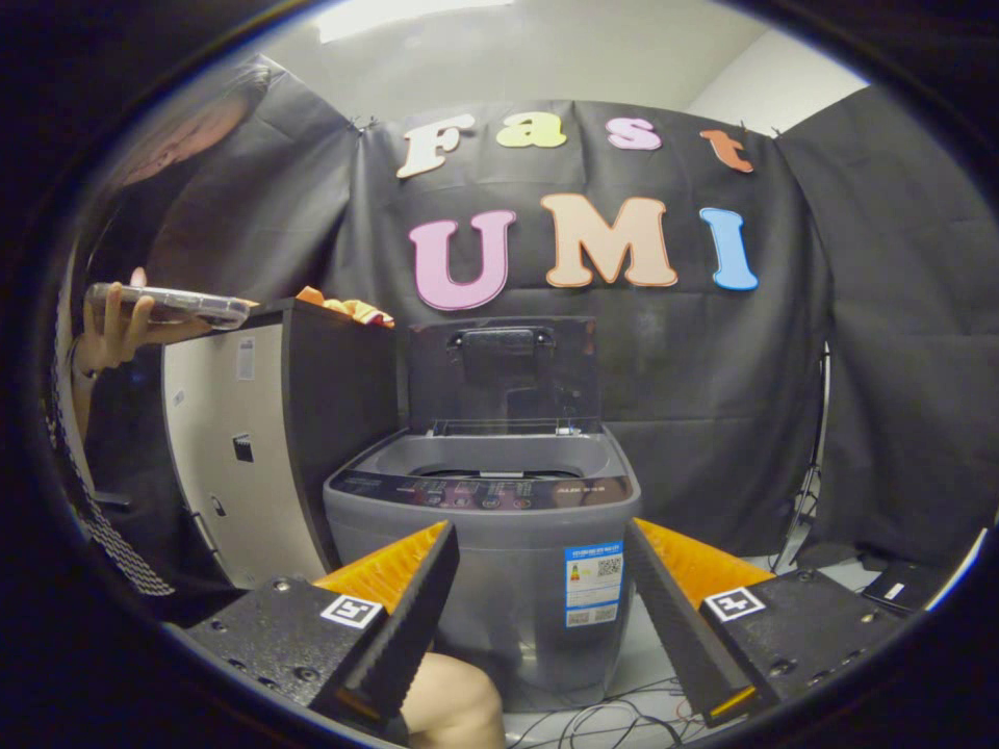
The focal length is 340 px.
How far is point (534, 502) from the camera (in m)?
0.323
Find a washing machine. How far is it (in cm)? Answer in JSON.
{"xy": [508, 464], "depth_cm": 56.6}
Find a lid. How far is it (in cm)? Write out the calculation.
Location: (503, 370)
Edges: (408, 376), (595, 375)
Size in the image = sqrt((595 - 408)^2 + (376 - 375)^2) = 187 px
Actual size: about 34.0 cm
Depth = focal length * actual size / size in the image = 340 * 34.0 / 187 = 61.8 cm
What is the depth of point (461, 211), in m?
0.817
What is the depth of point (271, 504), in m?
0.297
